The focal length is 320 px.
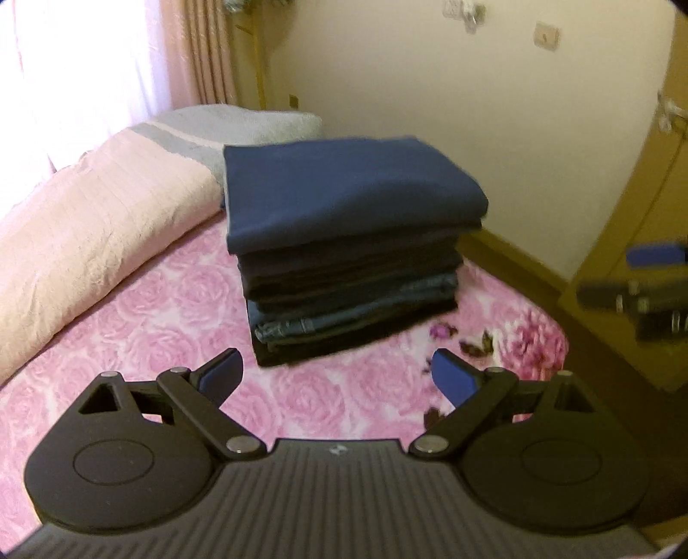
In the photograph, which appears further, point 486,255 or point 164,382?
point 486,255

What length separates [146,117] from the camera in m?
1.252

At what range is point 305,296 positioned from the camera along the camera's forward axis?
410 millimetres

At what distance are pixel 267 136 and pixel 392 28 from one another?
86.7 centimetres

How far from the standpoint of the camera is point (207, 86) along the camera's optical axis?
1341 mm

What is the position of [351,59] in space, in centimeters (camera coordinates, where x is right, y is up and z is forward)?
(5.7, 103.6, 128.9)

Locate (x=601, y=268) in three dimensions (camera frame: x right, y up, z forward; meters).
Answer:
(1.052, 0.028, 0.968)

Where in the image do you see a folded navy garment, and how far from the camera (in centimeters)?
[340,189], 36.5 centimeters

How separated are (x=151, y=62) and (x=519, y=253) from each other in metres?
2.042

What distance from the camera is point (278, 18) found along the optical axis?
131.5 cm

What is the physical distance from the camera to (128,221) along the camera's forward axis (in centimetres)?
59.4

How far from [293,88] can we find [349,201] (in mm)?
1646

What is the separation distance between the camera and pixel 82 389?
439 mm

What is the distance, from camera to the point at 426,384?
18.27 inches

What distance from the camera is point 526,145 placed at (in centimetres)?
104.3

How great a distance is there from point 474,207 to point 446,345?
23.7 centimetres

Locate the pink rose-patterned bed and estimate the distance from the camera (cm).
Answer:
(164, 318), 55.8 cm

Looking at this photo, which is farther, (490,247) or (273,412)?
(490,247)

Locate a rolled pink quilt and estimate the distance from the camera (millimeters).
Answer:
[86, 241], 561 millimeters

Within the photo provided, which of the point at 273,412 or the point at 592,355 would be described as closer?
the point at 273,412
